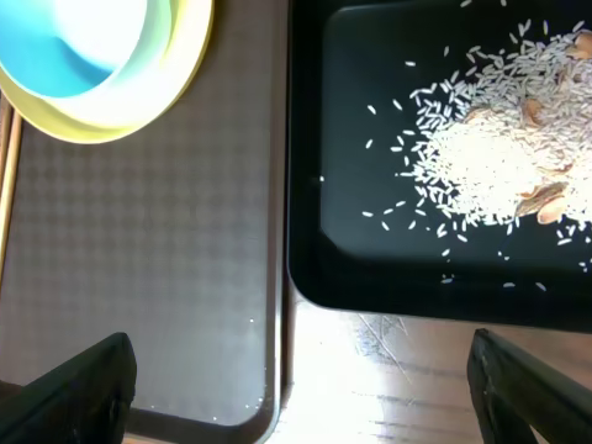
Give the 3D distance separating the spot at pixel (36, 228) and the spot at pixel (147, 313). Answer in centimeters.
approx 11.7 centimeters
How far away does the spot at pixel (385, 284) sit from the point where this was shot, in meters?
It's roughly 0.251 meters from the lens.
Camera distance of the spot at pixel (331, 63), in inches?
That's 9.7 inches.
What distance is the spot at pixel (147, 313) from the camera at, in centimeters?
The depth is 30.1 centimeters.
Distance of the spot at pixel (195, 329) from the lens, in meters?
The spot at pixel (195, 329) sits about 0.292 meters away.
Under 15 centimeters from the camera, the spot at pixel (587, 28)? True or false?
False
